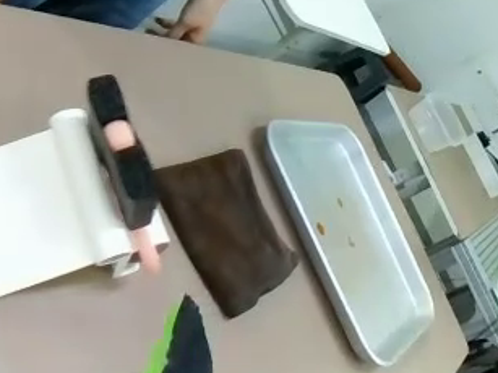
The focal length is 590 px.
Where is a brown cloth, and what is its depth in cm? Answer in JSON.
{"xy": [231, 242], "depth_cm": 59.9}
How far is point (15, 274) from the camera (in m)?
0.353
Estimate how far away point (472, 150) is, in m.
2.576
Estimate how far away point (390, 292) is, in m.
0.884
